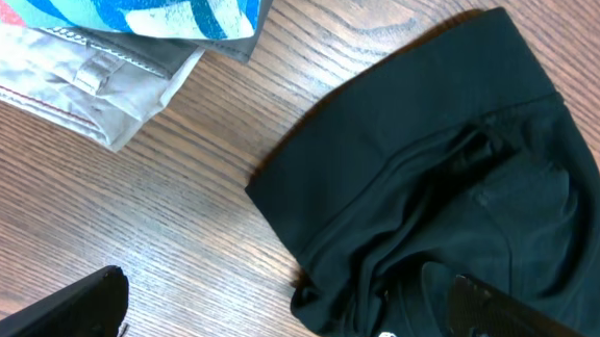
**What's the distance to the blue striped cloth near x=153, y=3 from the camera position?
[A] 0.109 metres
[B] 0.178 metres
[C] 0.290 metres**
A

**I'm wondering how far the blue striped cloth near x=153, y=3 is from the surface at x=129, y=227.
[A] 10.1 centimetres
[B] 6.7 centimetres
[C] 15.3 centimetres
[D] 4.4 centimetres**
C

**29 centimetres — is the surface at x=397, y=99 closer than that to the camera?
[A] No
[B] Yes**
B

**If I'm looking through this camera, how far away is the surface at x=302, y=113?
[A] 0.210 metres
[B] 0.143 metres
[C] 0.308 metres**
A

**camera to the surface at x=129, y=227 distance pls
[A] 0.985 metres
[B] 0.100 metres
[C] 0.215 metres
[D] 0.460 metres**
C

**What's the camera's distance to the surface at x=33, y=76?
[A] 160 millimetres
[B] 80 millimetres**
A

